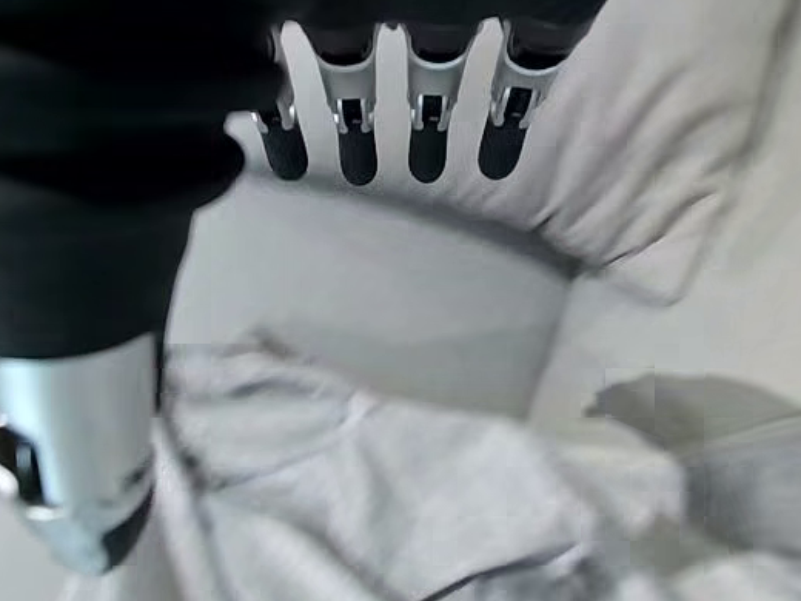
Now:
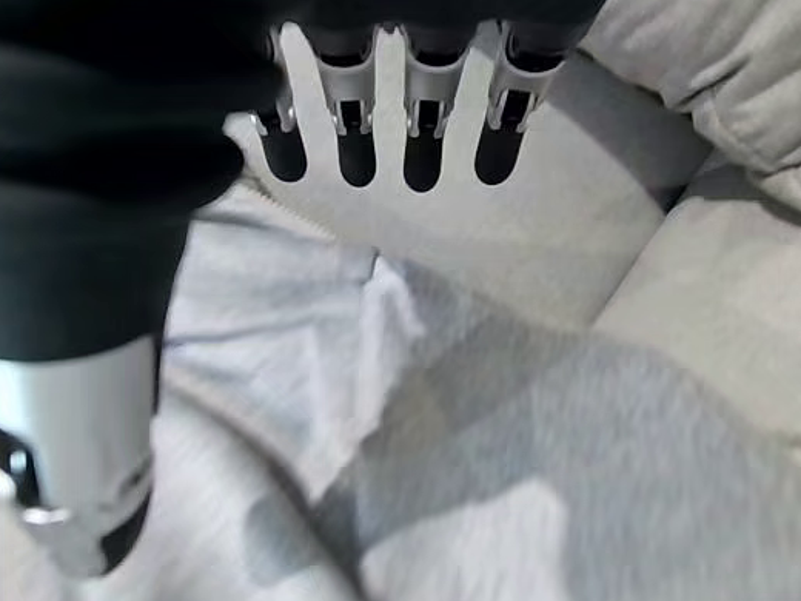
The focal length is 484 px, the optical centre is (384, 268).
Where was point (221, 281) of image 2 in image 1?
[267, 412]
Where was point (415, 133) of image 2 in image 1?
on the gripper
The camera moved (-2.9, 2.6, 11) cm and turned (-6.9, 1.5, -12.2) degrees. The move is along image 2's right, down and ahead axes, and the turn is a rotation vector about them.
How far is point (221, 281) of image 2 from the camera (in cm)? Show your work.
In image 1: (267, 412)
Lens distortion: small
With the camera's turn undone = (267, 412) rotated by (6.9, -1.5, 12.2) degrees = (235, 323)
Disparity in y = 323 − 281 = 42 px
Pixels from centre = 323 − 268 = 55 px
Depth = (focal length × move down − pixels from centre × move ahead) / disparity = (484 × 2.6 − 55 × 11) / 42 = (1258.4 − 605) / 42 = 653.4 / 42 = 15.6 cm
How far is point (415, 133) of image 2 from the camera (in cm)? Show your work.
In image 1: it moves with the camera, so can't triangulate
Depth ≈ 15.5 cm
